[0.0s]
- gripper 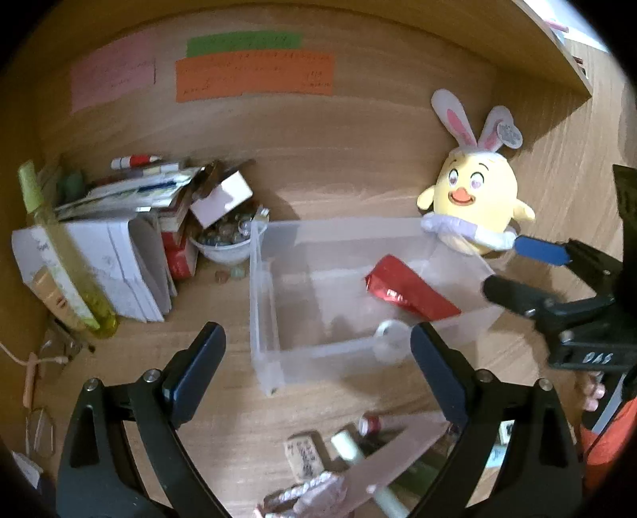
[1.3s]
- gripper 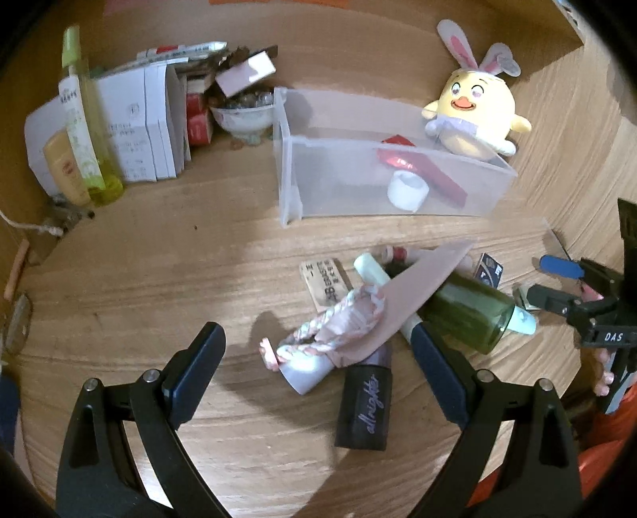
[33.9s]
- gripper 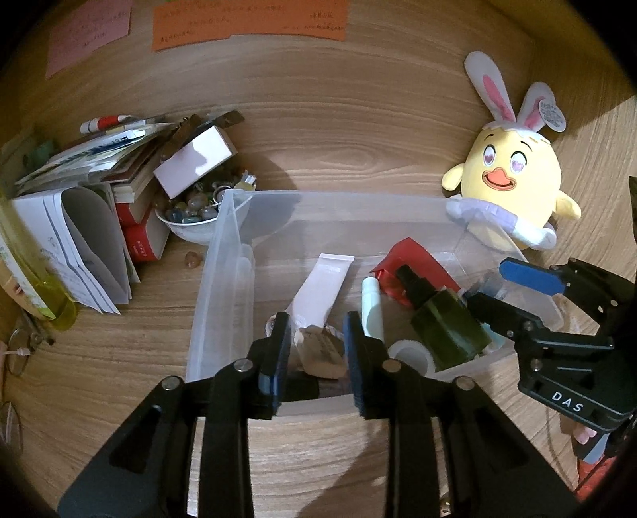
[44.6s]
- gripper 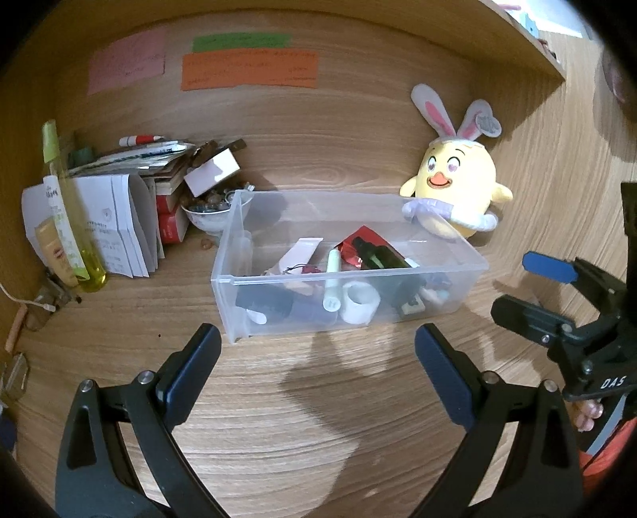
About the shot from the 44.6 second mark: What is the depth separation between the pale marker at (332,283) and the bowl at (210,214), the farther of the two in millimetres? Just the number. 105
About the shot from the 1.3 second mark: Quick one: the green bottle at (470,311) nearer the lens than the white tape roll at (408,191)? Yep.
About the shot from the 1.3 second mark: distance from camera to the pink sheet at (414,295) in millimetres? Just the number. 127
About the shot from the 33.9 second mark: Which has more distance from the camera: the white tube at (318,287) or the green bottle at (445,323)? white tube
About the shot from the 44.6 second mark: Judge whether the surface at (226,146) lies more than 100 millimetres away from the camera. Yep.
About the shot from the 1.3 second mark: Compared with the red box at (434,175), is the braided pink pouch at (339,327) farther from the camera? Nope.
